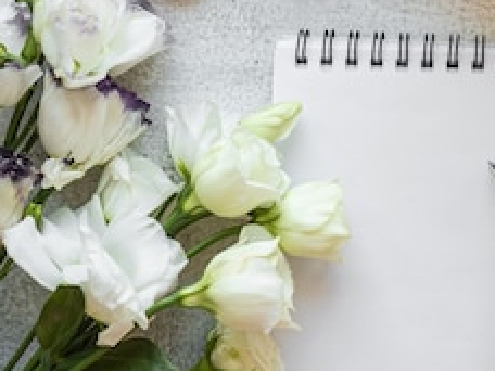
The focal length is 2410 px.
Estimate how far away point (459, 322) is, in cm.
82.4
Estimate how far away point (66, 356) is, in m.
0.801
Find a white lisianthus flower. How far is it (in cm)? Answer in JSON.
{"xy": [100, 263], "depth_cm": 75.1}
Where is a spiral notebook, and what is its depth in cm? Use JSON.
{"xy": [457, 333], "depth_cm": 82.5}
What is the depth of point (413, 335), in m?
0.825
